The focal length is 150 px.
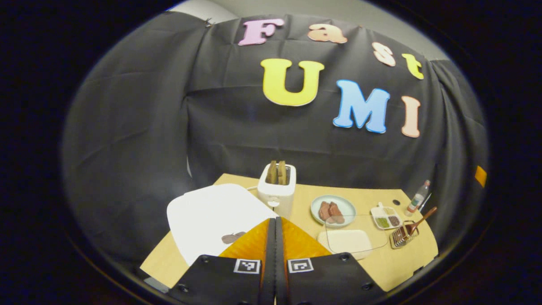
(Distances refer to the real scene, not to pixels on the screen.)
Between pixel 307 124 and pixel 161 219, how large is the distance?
3.900 ft

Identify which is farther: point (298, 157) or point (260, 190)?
point (298, 157)

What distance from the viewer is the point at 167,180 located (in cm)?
74.2

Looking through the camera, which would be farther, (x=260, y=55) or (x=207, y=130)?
(x=207, y=130)

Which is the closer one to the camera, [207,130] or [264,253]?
[264,253]

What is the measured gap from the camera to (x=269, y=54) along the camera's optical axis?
0.667 meters

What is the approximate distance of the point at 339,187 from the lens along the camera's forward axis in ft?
2.567

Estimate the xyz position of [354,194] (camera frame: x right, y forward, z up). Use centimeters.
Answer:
(49.6, 71.0, -27.8)

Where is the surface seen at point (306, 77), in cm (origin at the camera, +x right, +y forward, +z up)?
(19.2, 67.9, 47.3)

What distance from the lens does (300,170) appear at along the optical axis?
867 mm

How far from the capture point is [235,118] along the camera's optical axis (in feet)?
2.664

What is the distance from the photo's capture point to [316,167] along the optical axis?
0.840 m

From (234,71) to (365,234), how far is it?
1.156 m

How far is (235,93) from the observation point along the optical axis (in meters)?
0.766

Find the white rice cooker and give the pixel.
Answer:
(214, 215)

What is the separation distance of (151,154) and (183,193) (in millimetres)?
413

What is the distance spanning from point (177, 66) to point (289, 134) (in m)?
0.911

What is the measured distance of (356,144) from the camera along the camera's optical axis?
0.735m
